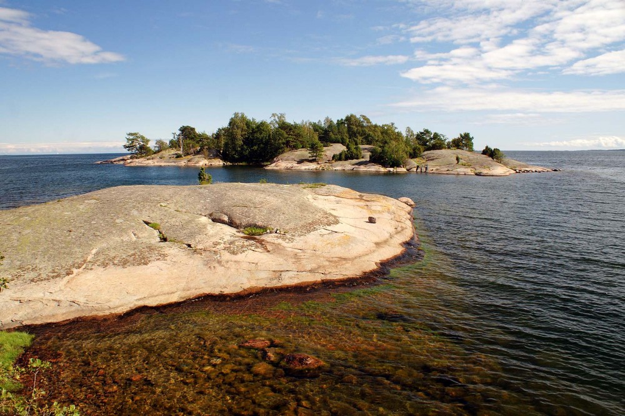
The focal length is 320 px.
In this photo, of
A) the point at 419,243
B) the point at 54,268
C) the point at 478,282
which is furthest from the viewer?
the point at 419,243

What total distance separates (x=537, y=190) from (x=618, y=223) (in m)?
29.9

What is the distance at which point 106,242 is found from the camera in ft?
71.2

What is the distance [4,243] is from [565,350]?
31.4 meters

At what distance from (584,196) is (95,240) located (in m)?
68.6

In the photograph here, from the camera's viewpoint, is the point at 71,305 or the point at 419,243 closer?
the point at 71,305

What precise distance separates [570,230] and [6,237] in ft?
158

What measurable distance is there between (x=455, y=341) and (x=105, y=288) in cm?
1904

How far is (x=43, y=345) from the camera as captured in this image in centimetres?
1481

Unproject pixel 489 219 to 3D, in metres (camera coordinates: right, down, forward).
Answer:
(22.18, 1.45, 40.56)

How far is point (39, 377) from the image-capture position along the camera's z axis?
12766mm

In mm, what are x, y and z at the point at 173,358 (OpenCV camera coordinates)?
(-6085, 6605, 14180)

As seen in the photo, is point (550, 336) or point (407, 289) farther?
point (407, 289)

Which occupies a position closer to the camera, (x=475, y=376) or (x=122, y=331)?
(x=475, y=376)

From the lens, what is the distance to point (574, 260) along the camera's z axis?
25594 millimetres

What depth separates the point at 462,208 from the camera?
4800 cm

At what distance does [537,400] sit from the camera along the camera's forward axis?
1216 centimetres

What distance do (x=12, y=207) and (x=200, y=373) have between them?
52.1 meters

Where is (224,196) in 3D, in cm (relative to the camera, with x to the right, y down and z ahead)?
(-838, -110, 3092)

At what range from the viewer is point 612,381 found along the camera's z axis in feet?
43.2

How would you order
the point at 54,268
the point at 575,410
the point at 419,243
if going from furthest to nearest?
the point at 419,243 → the point at 54,268 → the point at 575,410

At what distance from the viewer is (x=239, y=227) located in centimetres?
2684

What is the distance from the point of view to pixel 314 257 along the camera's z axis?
24047 millimetres
